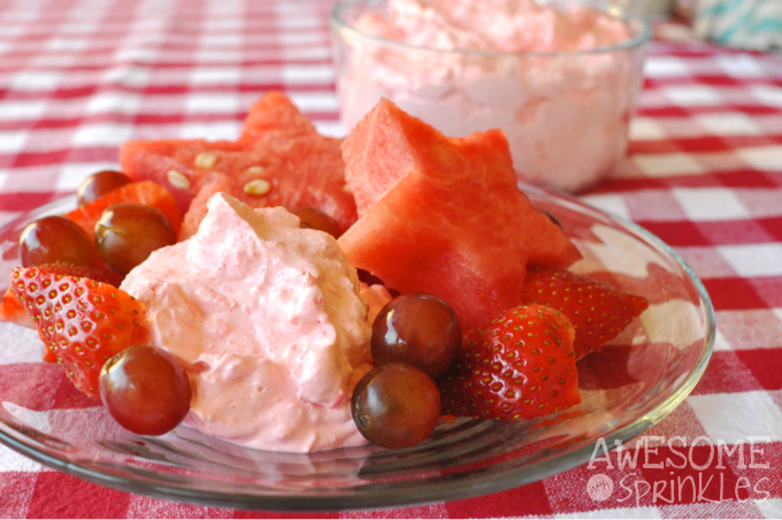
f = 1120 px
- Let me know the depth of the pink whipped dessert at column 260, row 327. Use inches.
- 10.2 inches
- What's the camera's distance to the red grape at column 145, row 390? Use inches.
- 9.5 inches
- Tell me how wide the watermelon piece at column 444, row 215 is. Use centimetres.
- 5.9 centimetres
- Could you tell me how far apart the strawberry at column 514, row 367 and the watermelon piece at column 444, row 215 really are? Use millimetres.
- 53 millimetres
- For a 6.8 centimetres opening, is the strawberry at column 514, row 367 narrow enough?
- yes
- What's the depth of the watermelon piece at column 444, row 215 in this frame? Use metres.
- 0.293 metres
